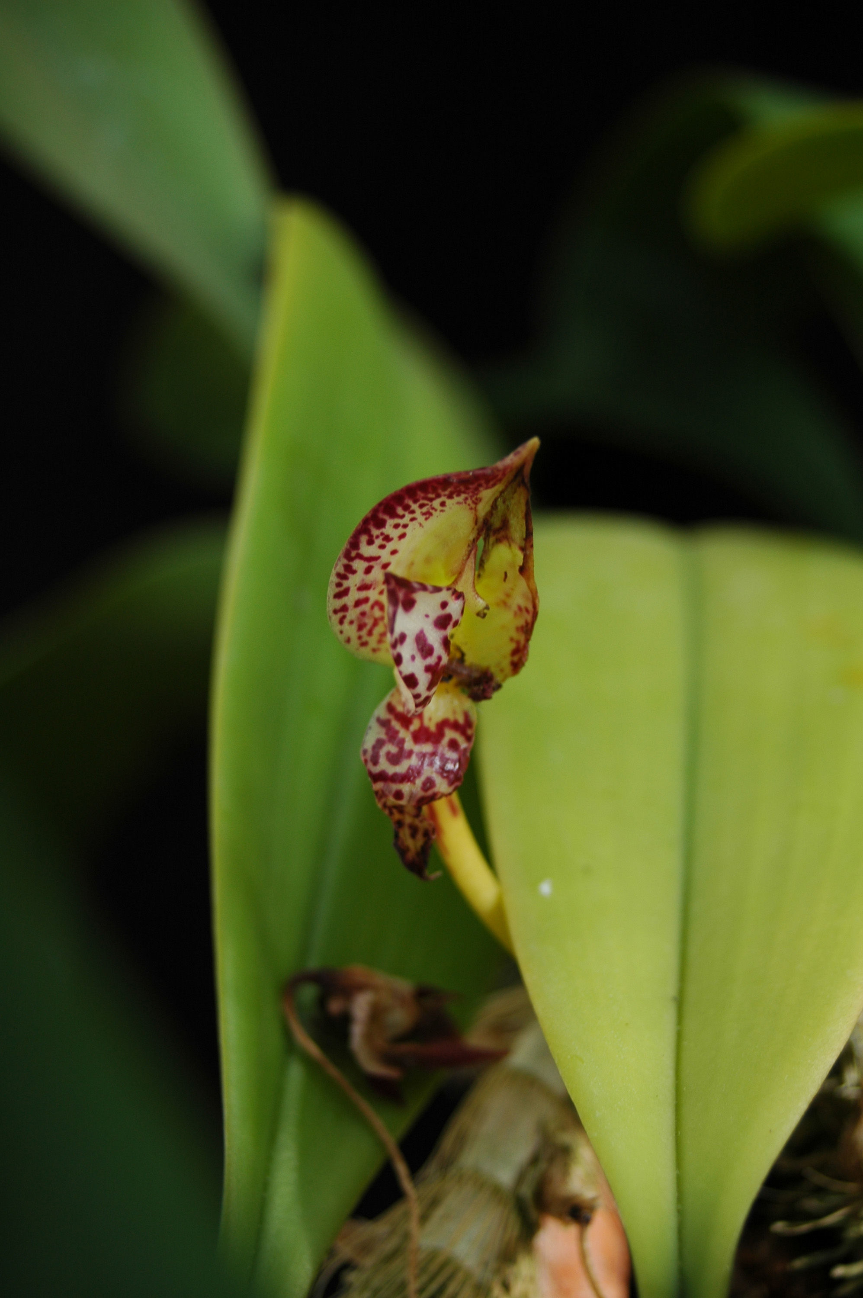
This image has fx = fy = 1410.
Next: depth of the spot at pixel column 451, row 942 minus depth of the orchid flower located at column 436, row 628. In centimetres, please. Answer in JSON.
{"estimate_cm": 2.9}

Tell me the distance from the camera to the yellow flower stem located at column 469, row 866. In centimetres, please. Answer in JSON.
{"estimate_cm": 13.2}

From where this photo was taken, how far away is the maroon speckled petal located at column 447, row 558? In centimetres, please. Answer in JSON.
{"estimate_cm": 12.0}

